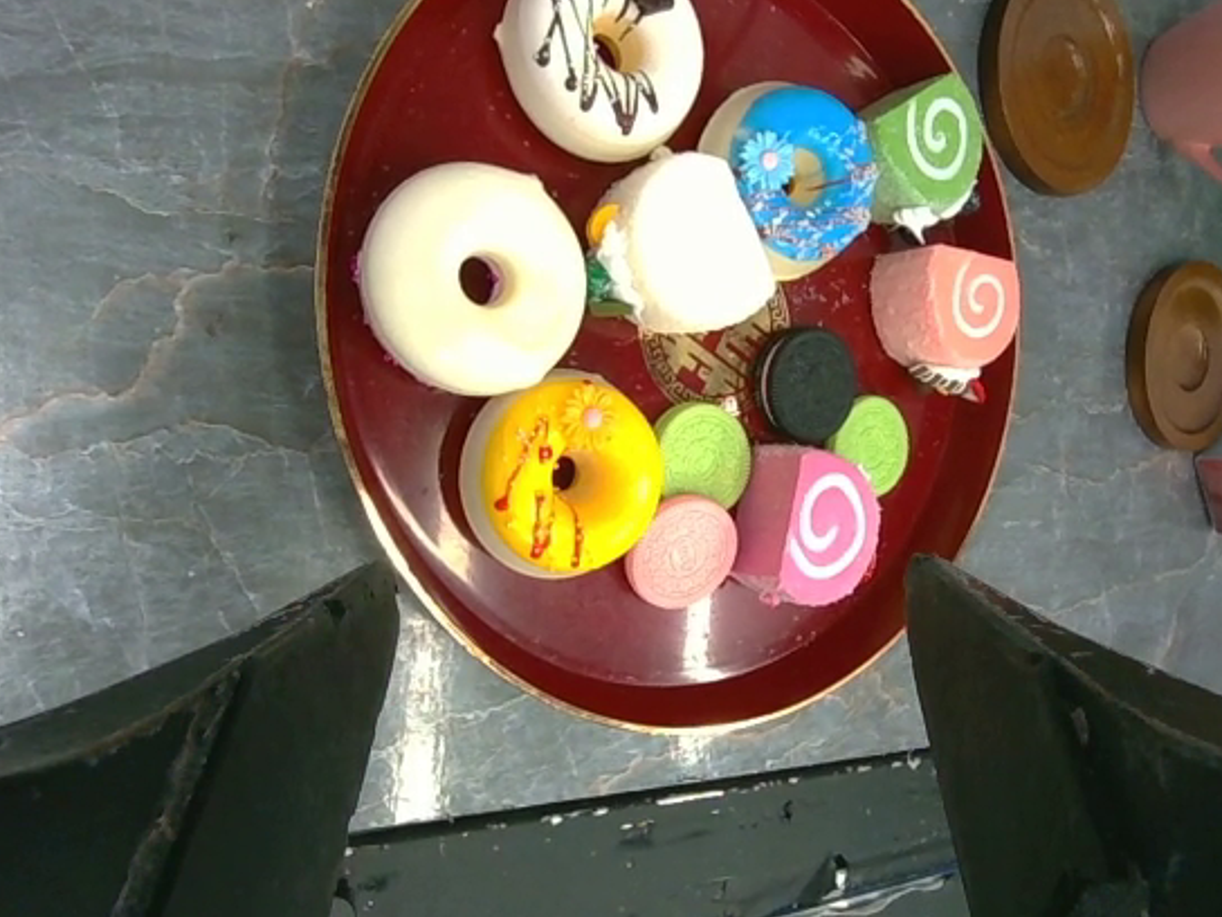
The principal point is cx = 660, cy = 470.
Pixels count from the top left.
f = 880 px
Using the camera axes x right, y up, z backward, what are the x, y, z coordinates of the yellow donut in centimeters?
(-3.4, -0.3, -30.2)
